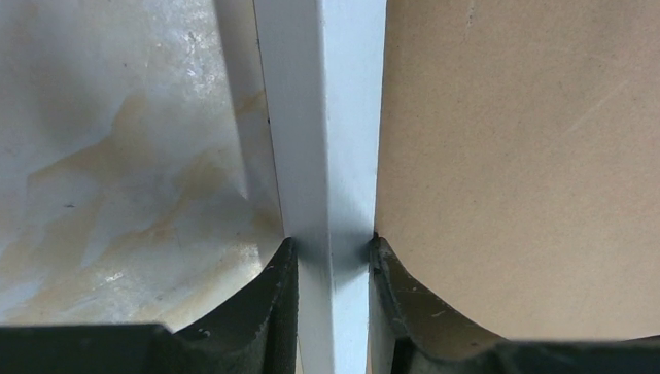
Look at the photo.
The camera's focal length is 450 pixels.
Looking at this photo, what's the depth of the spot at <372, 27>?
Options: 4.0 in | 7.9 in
4.0 in
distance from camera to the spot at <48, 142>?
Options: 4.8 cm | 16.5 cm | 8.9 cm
8.9 cm
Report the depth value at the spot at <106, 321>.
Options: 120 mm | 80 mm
120 mm
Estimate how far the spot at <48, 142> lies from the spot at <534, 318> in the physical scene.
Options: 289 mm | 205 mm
289 mm
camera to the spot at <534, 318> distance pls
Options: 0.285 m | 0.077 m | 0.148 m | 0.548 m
0.285 m
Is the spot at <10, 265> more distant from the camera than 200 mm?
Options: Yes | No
No
